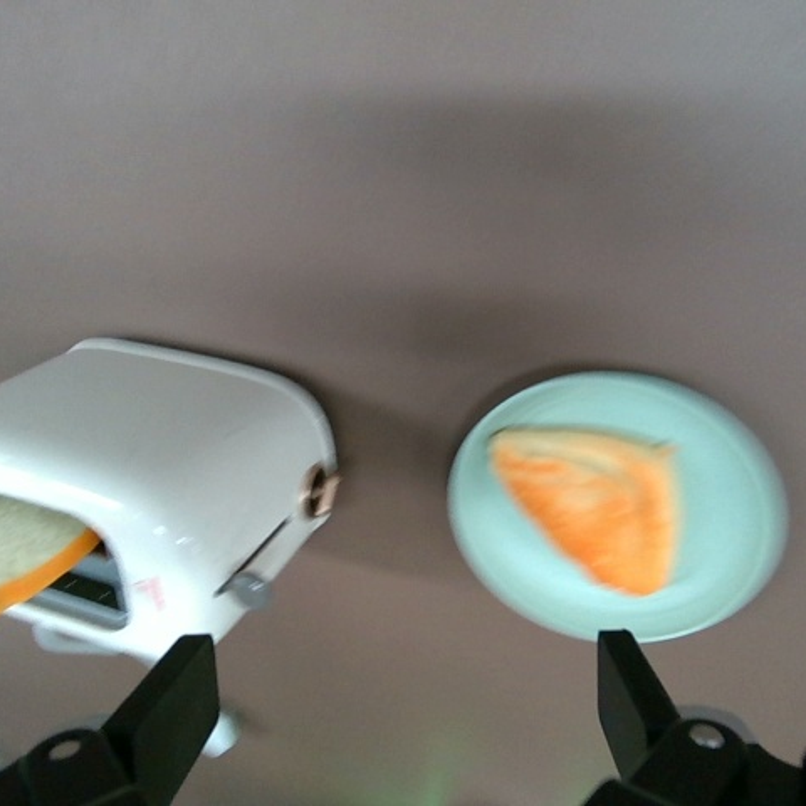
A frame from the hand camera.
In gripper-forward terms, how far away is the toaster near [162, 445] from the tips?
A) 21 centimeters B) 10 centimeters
A) 21 centimeters
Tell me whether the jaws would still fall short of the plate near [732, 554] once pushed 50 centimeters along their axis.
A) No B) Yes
A) No
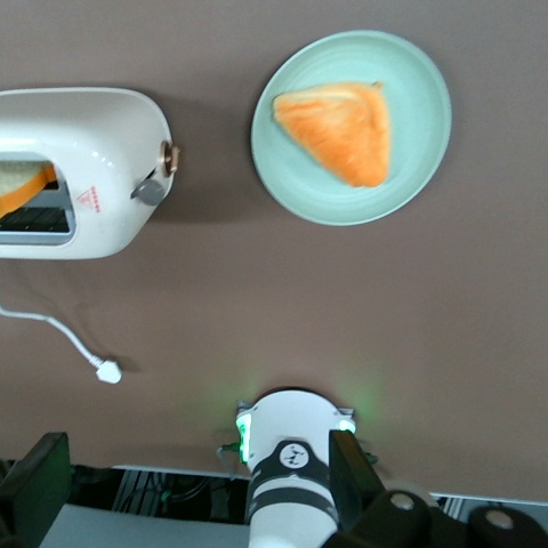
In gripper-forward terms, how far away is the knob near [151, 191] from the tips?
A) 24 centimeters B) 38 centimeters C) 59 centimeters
A) 24 centimeters
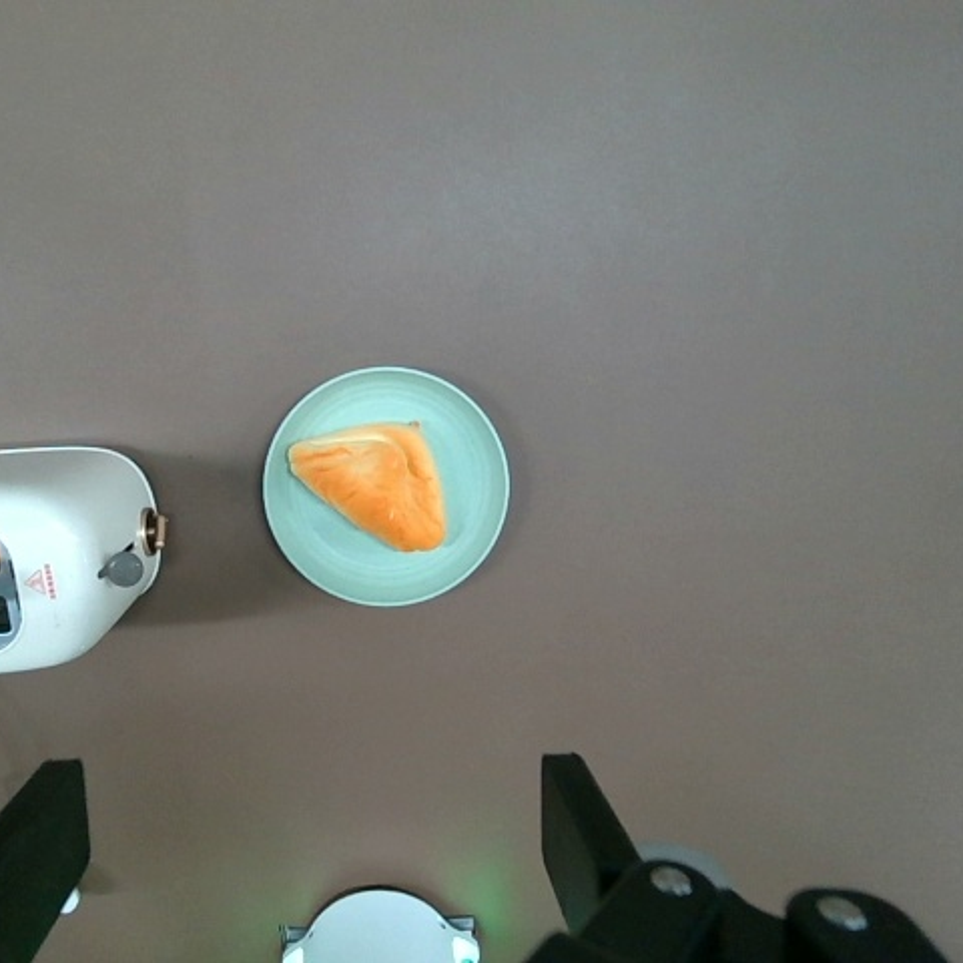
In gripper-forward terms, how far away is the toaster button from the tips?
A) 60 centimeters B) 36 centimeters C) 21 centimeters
B) 36 centimeters
